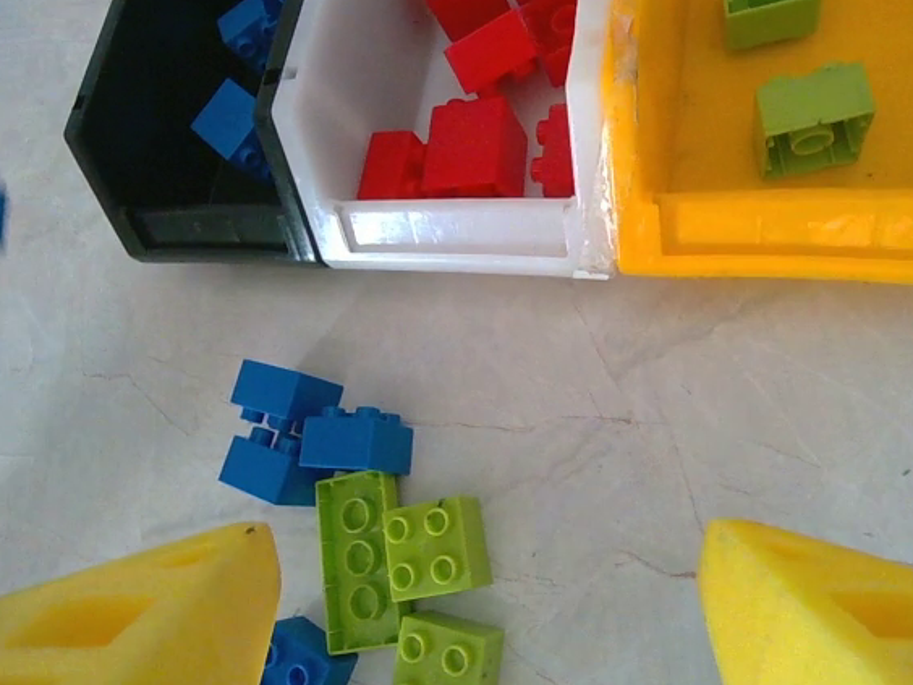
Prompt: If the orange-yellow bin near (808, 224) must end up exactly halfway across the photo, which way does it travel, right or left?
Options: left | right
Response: left

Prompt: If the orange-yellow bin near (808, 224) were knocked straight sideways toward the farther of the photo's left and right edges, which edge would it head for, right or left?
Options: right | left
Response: left

